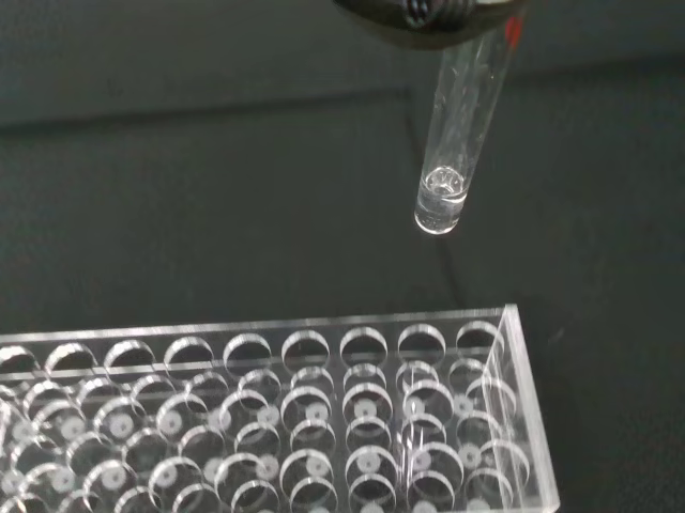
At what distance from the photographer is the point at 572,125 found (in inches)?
17.00

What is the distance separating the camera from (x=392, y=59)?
47.7 centimetres

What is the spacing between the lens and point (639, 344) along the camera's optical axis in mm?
342

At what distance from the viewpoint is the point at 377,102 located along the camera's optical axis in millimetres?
452

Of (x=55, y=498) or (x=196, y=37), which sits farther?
(x=196, y=37)

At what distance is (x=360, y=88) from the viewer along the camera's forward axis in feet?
1.51

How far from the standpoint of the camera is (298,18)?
0.51m

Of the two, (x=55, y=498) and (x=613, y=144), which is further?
(x=613, y=144)

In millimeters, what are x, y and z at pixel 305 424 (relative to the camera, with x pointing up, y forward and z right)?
(-82, 319, -19)

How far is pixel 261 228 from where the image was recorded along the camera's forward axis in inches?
15.53

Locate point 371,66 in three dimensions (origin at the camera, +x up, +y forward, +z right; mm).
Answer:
(138, 473, 19)

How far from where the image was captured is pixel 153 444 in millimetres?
316

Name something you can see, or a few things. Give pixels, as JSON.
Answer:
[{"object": "clear rack", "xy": [321, 416]}]

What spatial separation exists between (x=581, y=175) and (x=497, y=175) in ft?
0.17

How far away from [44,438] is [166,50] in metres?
0.30

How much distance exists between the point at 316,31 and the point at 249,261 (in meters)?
0.21

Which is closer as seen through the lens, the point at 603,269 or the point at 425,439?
the point at 425,439

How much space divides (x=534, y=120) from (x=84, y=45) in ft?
1.10
